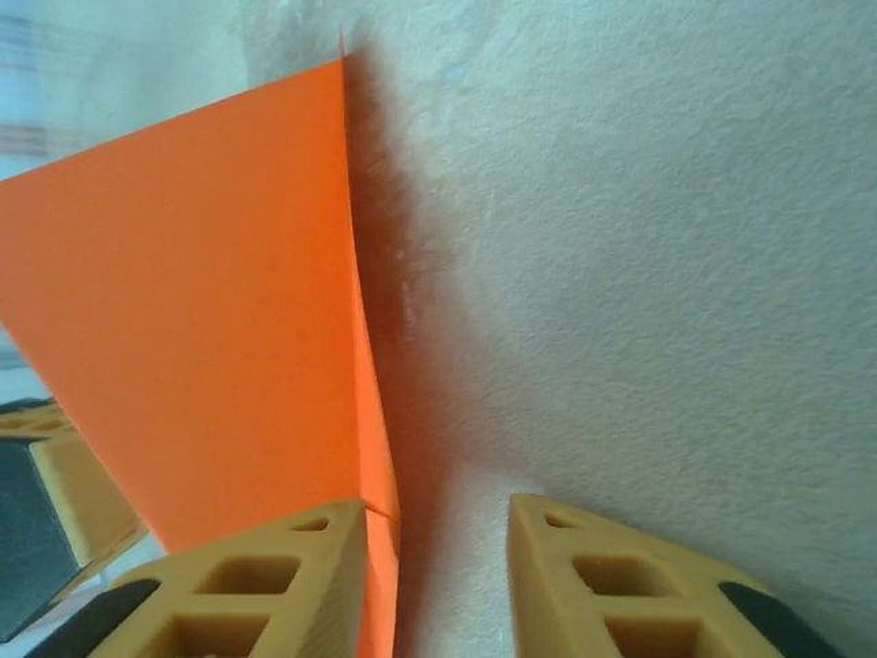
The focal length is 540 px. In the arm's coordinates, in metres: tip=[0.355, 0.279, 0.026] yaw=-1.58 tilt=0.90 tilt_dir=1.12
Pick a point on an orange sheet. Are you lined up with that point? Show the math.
Orange sheet: pixel (181, 300)
Spot straight below the gripper: (495, 496)
Gap right in the picture ~ -0.067 m
Gap up in the picture ~ 0.035 m
Picture right, in the arm's axes = (cos(yaw), sin(yaw)) = (cos(-1.58), sin(-1.58)) = (-0.009, -1.000)
Picture up, in the arm's axes = (-sin(yaw), cos(yaw)) = (1.000, -0.009)
Move = gap right * picture right + gap up * picture up = -0.067 * (-0.009, -1.000) + 0.035 * (1.000, -0.009) = (0.036, 0.067) m
Goal = tip + move = (0.355, 0.279) + (0.036, 0.067) = (0.391, 0.346) m
Length of the move = sqrt(0.036**2 + 0.067**2) = 0.076 m
Lined up (within 0.02 m)? 0.076 >= 0.02, so no
